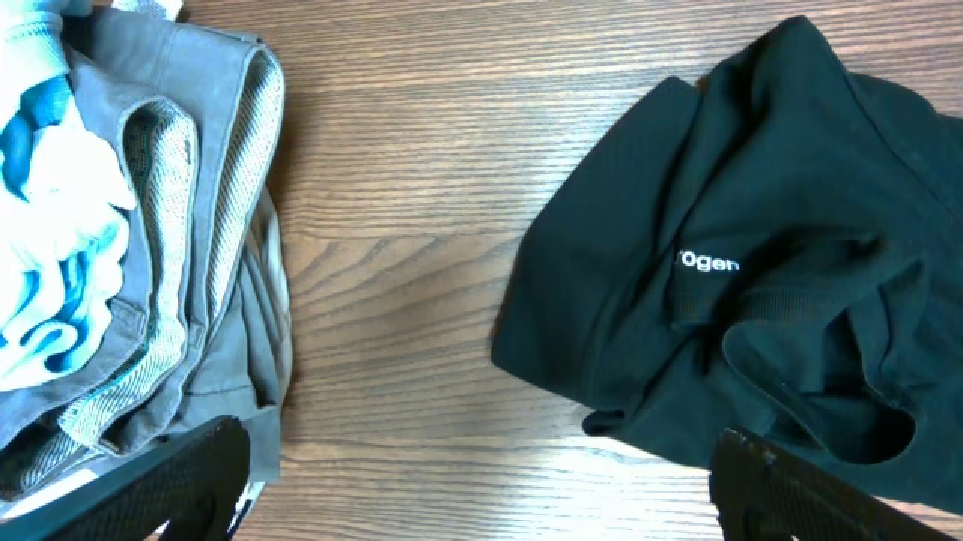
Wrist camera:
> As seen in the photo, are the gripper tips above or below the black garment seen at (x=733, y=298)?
Below
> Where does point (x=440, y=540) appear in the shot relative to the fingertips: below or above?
Below
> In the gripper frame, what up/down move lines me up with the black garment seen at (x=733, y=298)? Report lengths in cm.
Down by 4.6 cm
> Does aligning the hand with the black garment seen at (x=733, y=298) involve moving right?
Yes
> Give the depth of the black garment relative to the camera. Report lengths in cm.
24.2 cm
